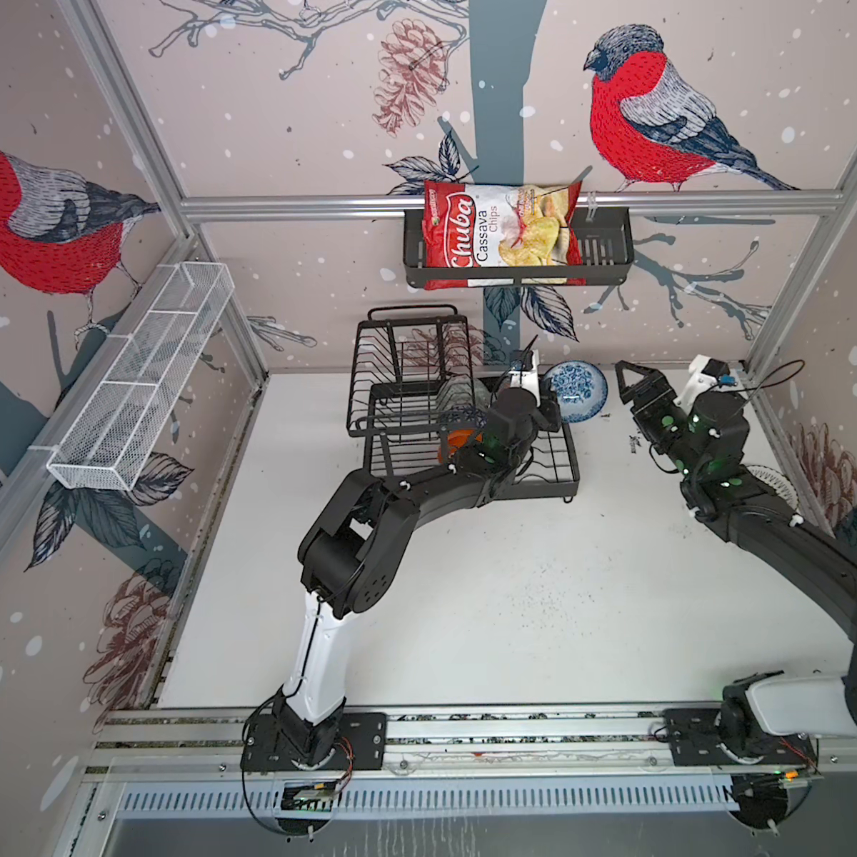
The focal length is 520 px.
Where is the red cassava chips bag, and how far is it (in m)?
(463, 225), 0.906 m
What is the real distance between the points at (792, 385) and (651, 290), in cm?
37.7
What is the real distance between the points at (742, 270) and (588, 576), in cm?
72.6
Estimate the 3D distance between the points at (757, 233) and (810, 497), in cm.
55.2
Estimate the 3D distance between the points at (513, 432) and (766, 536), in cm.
33.3
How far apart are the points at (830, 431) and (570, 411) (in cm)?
53.5
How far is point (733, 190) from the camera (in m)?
0.966
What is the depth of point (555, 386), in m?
0.941
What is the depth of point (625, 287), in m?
1.143
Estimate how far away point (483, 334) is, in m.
1.232
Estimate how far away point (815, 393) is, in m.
1.099
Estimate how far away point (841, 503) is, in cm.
98.7
